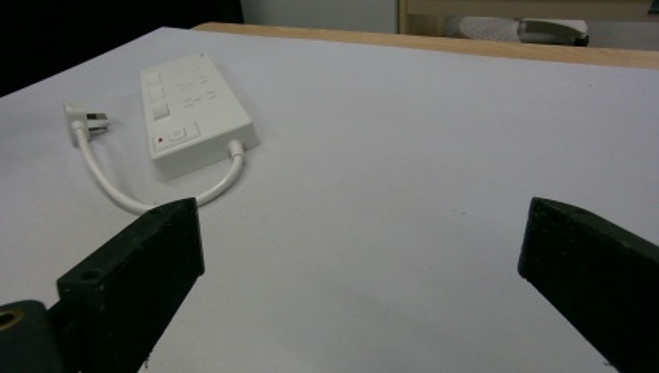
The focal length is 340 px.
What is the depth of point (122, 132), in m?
0.351
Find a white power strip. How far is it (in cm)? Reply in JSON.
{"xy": [195, 114], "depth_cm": 30.5}
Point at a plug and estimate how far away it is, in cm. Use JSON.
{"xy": [76, 115], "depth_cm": 32.7}
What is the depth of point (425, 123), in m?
0.288
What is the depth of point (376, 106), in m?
0.319
